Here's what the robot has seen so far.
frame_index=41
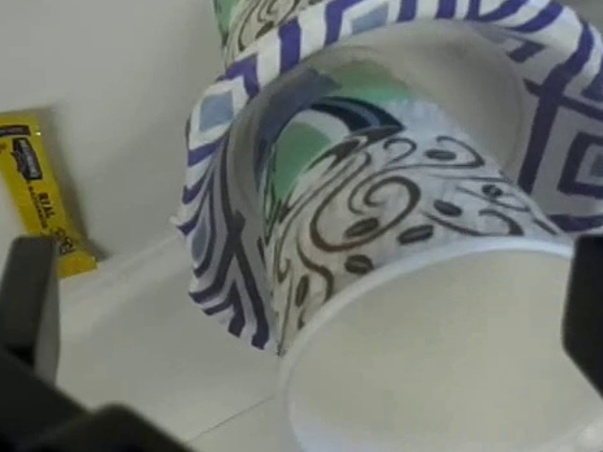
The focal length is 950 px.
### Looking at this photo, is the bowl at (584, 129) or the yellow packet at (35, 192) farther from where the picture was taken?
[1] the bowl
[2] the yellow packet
[2]

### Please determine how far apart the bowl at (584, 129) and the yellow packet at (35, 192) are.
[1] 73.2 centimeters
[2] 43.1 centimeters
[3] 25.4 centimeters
[3]

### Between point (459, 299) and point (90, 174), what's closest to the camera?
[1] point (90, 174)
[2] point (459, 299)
[2]

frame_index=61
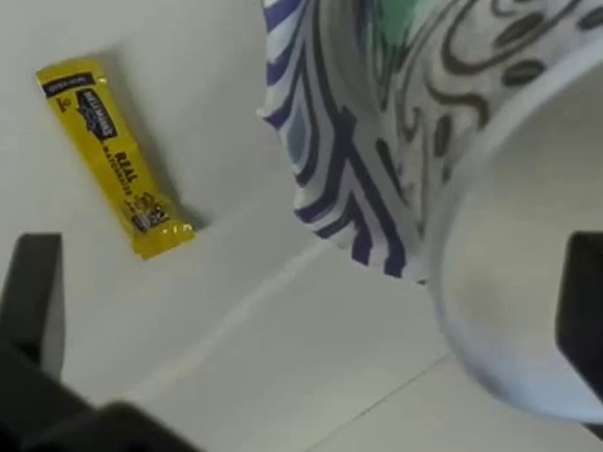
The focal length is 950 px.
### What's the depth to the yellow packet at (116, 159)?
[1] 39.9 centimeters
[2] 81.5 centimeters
[1]

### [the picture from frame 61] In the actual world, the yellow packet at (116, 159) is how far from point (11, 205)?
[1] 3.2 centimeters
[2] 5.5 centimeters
[2]

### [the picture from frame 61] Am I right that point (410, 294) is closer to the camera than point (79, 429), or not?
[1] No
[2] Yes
[1]

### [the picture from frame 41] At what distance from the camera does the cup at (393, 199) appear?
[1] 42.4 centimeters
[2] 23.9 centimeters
[2]

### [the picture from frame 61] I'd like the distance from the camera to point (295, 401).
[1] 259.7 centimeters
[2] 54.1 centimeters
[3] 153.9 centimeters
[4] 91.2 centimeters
[2]

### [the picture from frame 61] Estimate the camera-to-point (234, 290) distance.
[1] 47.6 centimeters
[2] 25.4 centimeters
[1]

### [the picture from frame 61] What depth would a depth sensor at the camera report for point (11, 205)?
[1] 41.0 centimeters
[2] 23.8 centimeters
[1]

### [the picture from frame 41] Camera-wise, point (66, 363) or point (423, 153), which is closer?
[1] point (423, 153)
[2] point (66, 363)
[1]

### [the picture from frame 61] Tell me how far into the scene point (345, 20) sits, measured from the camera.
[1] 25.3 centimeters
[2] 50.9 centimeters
[1]

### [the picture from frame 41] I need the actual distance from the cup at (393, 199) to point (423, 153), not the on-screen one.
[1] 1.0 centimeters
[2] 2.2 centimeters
[2]

